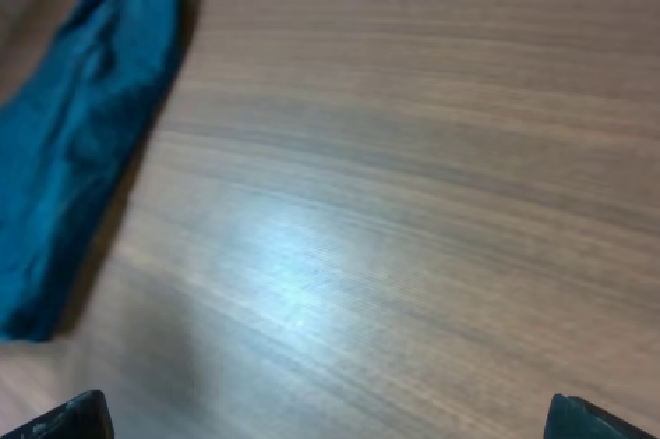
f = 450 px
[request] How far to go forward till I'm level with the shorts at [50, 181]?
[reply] 336mm
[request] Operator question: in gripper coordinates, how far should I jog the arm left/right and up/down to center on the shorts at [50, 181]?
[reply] Left 272mm, down 46mm
